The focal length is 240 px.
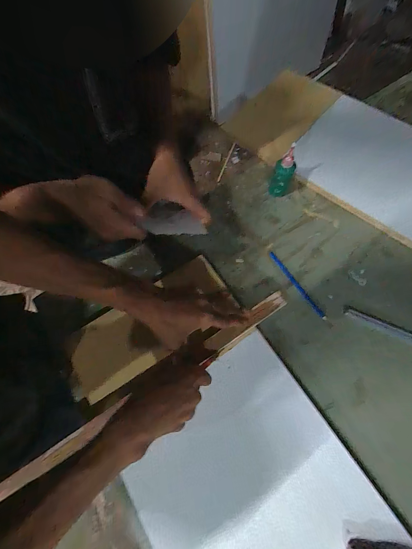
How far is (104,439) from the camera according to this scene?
0.831ft

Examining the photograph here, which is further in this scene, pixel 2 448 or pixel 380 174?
pixel 380 174

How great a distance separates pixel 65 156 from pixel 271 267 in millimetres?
390

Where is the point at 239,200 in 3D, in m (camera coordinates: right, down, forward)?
(0.074, -0.165, 0.528)

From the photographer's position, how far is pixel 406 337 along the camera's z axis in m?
0.41

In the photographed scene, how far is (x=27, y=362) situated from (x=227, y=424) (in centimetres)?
36.1

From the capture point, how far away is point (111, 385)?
399 mm

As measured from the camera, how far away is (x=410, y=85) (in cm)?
62.7

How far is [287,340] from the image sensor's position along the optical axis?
1.406 ft

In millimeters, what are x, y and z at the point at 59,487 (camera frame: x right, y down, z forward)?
(-138, 201, 223)

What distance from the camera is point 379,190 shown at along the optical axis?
565 mm

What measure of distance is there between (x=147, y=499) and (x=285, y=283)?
1.364ft

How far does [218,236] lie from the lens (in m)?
0.51

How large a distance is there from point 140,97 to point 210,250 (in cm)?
28.2

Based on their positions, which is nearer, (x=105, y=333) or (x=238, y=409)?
(x=238, y=409)

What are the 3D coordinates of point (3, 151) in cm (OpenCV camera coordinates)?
(-23.8, -14.5, 27.8)

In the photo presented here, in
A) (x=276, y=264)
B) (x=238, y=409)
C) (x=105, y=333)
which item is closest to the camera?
(x=238, y=409)

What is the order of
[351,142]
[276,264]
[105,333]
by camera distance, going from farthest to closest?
[351,142] → [276,264] → [105,333]

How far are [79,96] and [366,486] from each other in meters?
0.63

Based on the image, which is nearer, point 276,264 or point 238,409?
point 238,409

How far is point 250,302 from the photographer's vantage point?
1.501 ft

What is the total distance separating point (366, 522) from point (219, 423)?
0.752 feet

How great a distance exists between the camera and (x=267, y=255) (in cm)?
49.0
